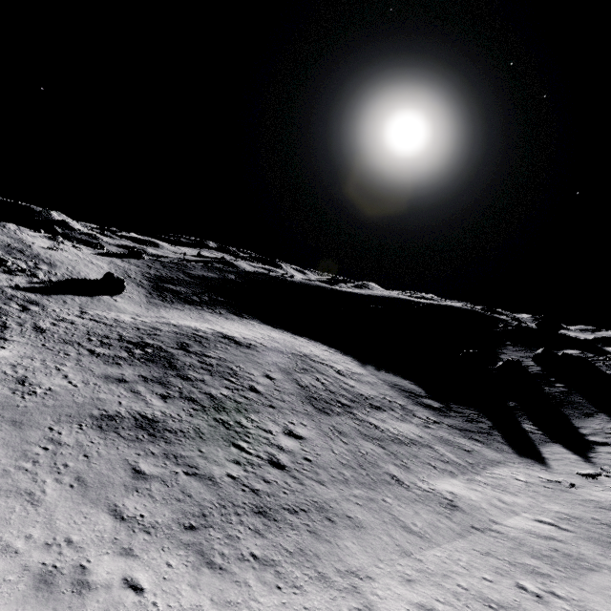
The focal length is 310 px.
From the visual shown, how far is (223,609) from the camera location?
8359mm

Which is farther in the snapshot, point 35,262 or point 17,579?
point 35,262

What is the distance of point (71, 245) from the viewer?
51.7 m

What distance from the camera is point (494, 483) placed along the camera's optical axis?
59.9 feet

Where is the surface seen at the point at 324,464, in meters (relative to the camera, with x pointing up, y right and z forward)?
(-8.54, 1.00, 16.42)

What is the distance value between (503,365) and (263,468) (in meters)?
32.2

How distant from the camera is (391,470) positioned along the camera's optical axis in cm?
1755

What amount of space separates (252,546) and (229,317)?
37.9m

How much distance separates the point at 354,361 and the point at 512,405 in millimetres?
16437

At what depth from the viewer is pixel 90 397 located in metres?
17.2

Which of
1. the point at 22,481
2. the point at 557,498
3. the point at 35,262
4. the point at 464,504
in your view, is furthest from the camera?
the point at 35,262

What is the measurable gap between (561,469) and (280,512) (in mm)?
19049

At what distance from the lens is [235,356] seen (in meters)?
28.5

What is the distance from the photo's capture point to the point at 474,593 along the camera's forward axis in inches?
404

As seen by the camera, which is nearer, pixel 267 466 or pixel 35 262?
pixel 267 466

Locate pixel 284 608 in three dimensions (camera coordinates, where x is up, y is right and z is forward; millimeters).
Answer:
(-8635, -612, 8703)

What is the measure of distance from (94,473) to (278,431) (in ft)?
30.4

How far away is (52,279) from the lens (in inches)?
1468

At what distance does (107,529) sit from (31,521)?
2.17m

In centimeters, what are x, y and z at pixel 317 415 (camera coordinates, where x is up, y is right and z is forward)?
(-777, 84, 2152)

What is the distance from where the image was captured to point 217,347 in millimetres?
29969

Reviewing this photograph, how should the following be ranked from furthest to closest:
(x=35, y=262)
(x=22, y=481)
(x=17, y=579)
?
(x=35, y=262)
(x=22, y=481)
(x=17, y=579)

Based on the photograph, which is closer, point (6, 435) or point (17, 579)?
point (17, 579)
